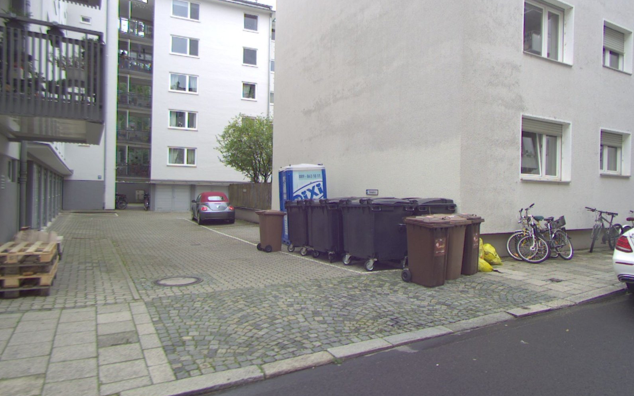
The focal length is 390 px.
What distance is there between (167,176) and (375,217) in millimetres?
26407

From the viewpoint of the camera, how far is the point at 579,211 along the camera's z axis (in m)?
10.4

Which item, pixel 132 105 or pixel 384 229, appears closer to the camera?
pixel 384 229

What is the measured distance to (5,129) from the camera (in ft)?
23.5

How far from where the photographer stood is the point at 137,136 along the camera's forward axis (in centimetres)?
3522

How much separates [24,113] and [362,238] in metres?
5.46

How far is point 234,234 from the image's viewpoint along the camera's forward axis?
13.7 m

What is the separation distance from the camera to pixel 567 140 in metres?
9.99

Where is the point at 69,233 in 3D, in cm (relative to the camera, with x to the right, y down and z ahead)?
(-811, 113, 1284)

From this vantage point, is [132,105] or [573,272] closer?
[573,272]

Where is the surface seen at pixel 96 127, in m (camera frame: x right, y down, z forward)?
(-3.24, -1.00, 5.74)

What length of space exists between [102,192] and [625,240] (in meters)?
30.0

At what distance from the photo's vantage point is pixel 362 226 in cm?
732

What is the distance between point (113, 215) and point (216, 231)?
9475mm

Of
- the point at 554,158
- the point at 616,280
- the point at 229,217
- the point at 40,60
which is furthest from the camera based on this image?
the point at 229,217

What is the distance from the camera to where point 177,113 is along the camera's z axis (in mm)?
34461

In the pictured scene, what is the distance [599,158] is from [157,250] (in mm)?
12428

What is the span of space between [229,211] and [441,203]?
1271 cm

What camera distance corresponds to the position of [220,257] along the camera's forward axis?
9.07 meters

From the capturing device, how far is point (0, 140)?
281 inches

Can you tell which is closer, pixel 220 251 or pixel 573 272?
pixel 573 272

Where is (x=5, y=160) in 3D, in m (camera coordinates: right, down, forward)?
(-6.52, -0.75, 8.18)

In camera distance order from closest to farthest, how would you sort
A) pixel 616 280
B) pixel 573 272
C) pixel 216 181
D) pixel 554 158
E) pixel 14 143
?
pixel 616 280, pixel 573 272, pixel 14 143, pixel 554 158, pixel 216 181
